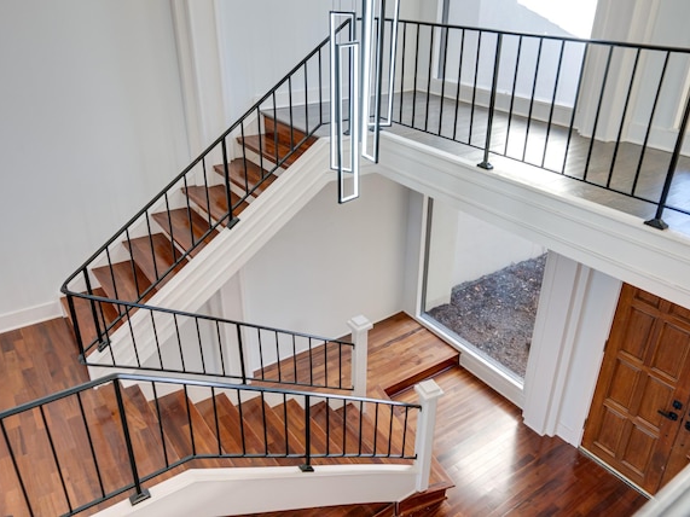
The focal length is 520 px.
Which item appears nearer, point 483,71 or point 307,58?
point 307,58

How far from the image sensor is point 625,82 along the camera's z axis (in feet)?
13.0

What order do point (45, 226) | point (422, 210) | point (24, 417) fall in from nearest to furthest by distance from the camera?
point (24, 417) → point (45, 226) → point (422, 210)

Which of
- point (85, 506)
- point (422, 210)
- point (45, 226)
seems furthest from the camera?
point (422, 210)

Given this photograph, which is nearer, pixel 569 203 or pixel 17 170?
pixel 569 203

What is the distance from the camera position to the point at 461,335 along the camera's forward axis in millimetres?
6501

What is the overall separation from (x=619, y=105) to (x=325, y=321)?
383 centimetres

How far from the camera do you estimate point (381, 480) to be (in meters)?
4.22

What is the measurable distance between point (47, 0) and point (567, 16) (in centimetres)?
415

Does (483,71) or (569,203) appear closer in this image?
(569,203)

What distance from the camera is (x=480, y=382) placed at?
592 cm

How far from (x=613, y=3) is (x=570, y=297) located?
235cm

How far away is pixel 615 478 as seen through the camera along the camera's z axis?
4664mm

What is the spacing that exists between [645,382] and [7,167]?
5444 mm

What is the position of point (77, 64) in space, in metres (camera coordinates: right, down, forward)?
(-2.11, -1.53, 4.22)

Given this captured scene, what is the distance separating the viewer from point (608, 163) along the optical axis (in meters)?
3.57

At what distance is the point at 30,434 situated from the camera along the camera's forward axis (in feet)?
11.5

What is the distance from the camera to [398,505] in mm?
4492

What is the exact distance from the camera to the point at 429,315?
685cm

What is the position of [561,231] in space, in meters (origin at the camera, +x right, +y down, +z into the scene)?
(1.24, -0.16, 2.96)

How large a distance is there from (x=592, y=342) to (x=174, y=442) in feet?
11.6

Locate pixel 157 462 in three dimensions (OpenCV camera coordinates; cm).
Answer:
(-119, 130, 338)

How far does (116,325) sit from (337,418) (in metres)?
2.36
